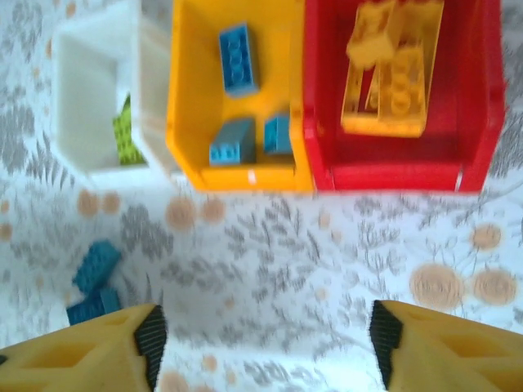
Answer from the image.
Set the gripper width for the blue brick @ (240, 73): how wide is it? Use a full sentence. The real-world width of the blue brick @ (240, 73) is close to 36 millimetres.
the depth at the white bin @ (111, 53)? Use a full sentence. Along the camera's viewing axis, the white bin @ (111, 53) is 382 millimetres out.
What's the biggest dimension of the blue brick @ (240, 73)? Use a full sentence. Judging from the image, the blue brick @ (240, 73) is about 68 millimetres long.
Depth estimate for the yellow bin @ (200, 106), please. Use a full sentence. The estimated depth of the yellow bin @ (200, 106) from the camera is 303 millimetres.
